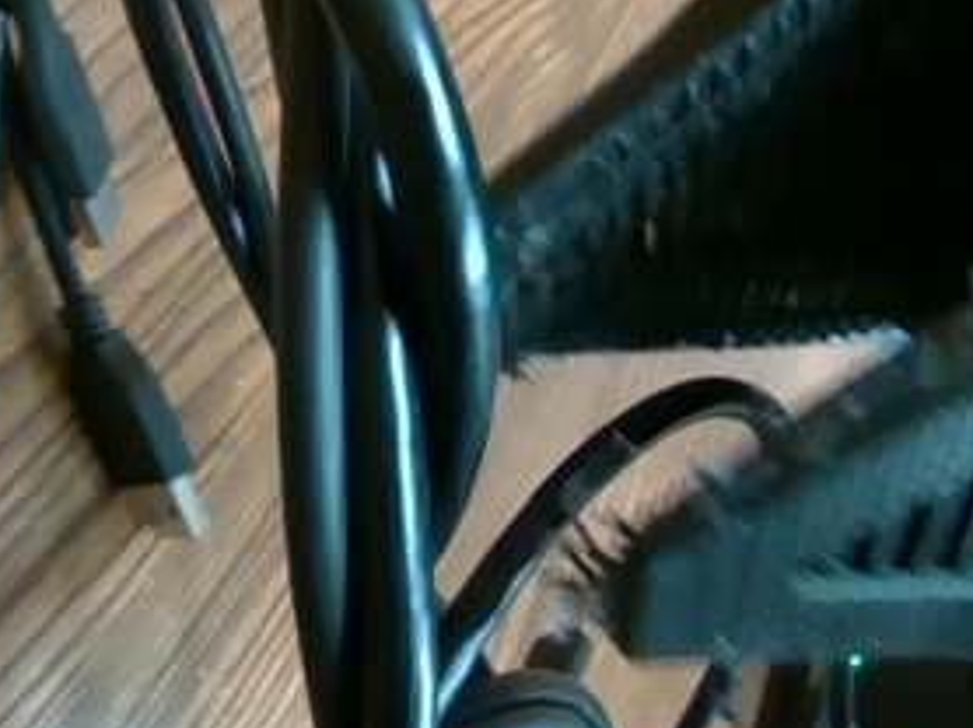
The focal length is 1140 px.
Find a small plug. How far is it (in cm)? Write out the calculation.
Pixel: (131, 421)
Opposite edges: (83, 323), (181, 532)
Span in the image = √((181 − 83)² + (532 − 323)²) = 231 px
Real span ≈ 4.4 cm
Distance = focal length × real span ÷ span in the image = 1140 × 4.4 ÷ 231 = 21.7 cm
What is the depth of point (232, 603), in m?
0.240
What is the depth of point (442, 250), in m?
0.077
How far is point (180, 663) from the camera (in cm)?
22.6
